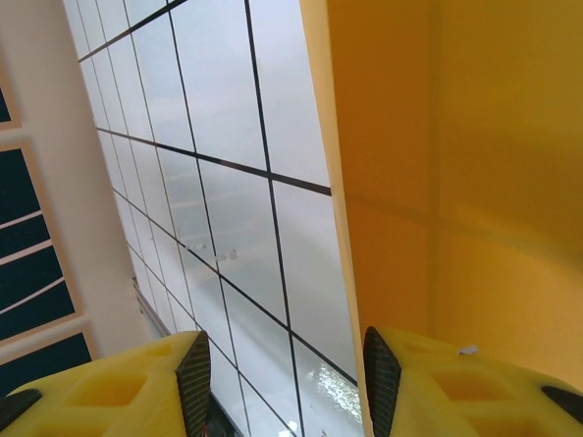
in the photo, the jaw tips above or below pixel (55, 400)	above
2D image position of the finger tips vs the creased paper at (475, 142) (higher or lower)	lower
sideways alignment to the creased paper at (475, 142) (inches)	2.1 to the right
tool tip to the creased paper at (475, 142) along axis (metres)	0.037
